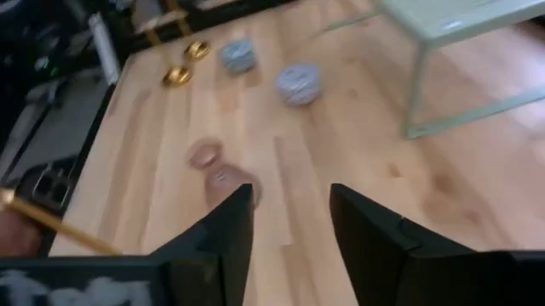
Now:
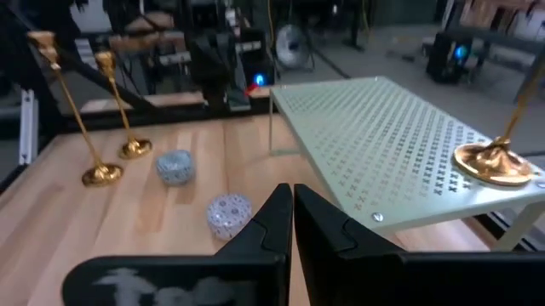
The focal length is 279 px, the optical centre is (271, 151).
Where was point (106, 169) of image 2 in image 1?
[177, 72]
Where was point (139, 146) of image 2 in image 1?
[200, 47]
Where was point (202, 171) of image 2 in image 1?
[262, 57]
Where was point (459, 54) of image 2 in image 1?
out of view
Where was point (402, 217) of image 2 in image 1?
[478, 20]
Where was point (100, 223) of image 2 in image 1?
[188, 112]
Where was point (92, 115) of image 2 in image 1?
[150, 31]
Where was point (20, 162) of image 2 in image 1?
[109, 81]
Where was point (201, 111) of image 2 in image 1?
[246, 5]
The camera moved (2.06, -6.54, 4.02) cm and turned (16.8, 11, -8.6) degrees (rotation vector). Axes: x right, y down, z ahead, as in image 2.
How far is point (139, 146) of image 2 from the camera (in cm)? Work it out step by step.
In image 1: (200, 47)
Lens distortion: small
Without the rotation = (200, 47) rotated by (-16.8, -11, 8.6) degrees = (157, 116)
Parallax in y = 116 − 146 = -30 px
Pixels from centre = 116 − 151 = -35 px
Depth = (focal length × move down − pixels from centre × move ahead) ÷ parallax = (279 × (-6.54) − (-35) × 4.02) ÷ (-30) = (-1824.66 − (-140.7)) ÷ (-30) = -1683.96 ÷ (-30) = 56.1 cm
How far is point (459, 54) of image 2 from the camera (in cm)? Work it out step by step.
In image 1: out of view, so can't triangulate
Depth by eye ≈ 302.4 cm
